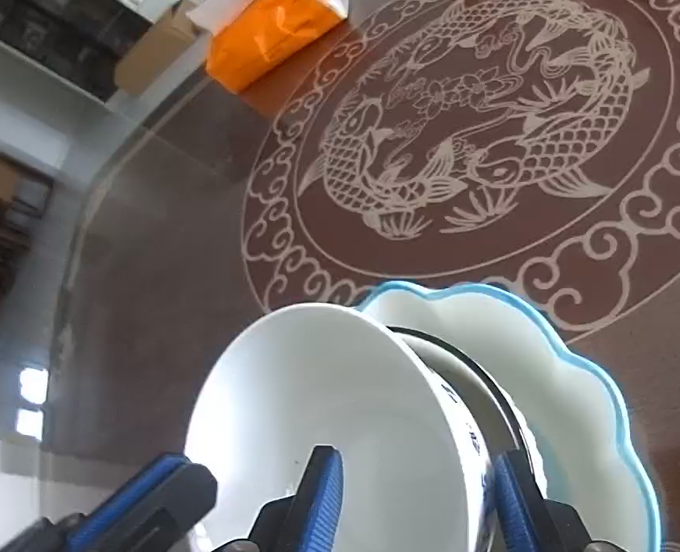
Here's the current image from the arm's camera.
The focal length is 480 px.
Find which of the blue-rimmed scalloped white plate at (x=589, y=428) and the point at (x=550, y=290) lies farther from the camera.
the point at (x=550, y=290)

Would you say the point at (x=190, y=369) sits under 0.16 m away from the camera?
no

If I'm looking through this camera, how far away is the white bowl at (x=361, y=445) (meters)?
~0.14 m

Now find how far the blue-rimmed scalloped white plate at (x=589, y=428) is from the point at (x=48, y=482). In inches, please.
~25 in

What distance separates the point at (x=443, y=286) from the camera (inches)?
~9 in

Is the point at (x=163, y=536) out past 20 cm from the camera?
no

